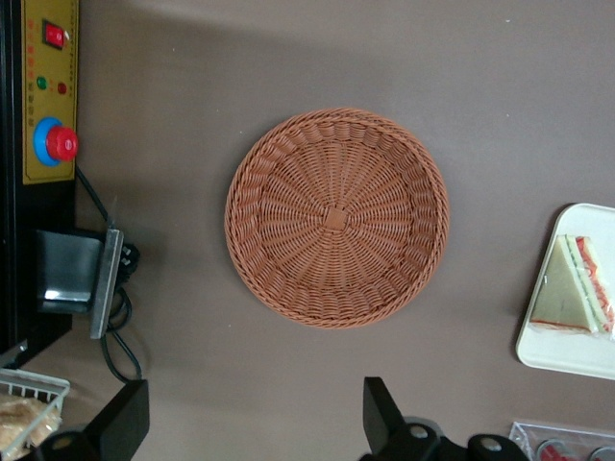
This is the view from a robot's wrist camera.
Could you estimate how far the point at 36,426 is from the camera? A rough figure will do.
22 inches
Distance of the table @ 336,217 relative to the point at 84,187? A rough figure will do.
14 inches
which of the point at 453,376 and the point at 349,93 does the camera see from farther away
the point at 453,376
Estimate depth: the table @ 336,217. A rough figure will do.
21 inches
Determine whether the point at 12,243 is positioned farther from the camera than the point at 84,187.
nope
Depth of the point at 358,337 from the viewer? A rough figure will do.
23 inches
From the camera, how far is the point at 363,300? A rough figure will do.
21 inches
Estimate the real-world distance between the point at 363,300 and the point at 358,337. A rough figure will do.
3 inches
